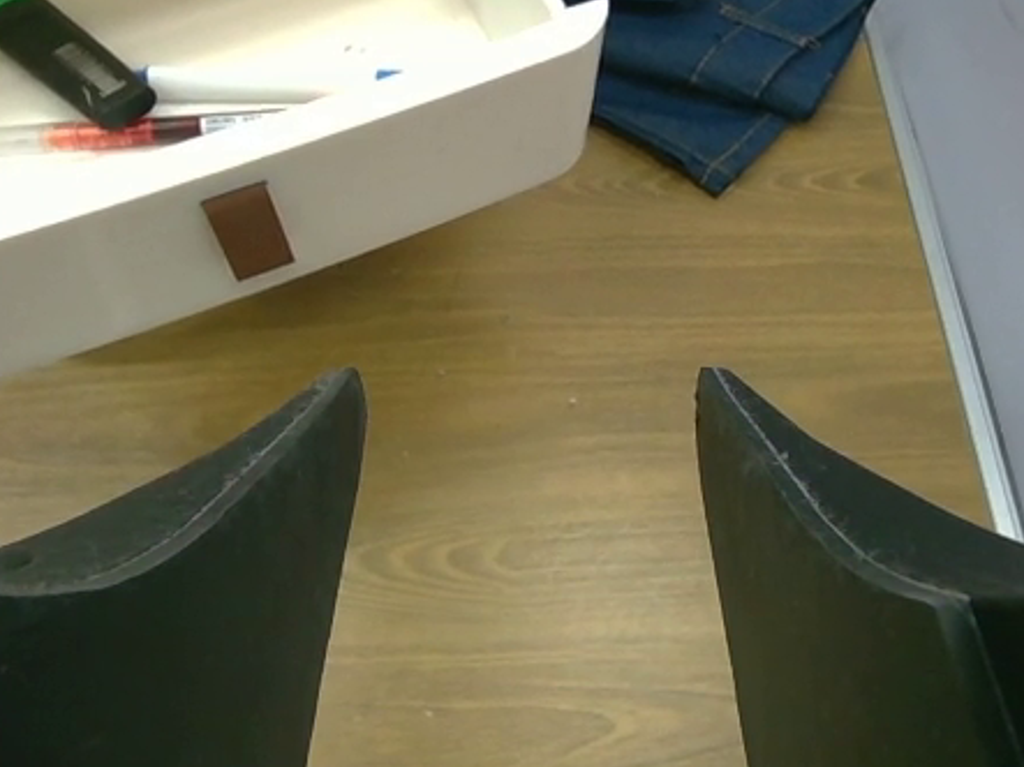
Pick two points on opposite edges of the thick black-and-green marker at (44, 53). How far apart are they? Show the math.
Real size ≈ 2.6 cm
Opposite edges: (29, 73), (71, 21)
Apparent size = √((71 - 29)² + (73 - 21)²) = 67 px
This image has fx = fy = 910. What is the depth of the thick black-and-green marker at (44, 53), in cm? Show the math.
Depth = focal length × real size / apparent size = 910 × 2.6 / 67 = 35.3 cm
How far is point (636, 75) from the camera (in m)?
0.57
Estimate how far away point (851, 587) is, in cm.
6.9
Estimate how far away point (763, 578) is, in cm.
9.9
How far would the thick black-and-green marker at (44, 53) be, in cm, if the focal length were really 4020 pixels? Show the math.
Depth = focal length × real size / apparent size = 4020 × 2.6 / 67 = 156.0 cm
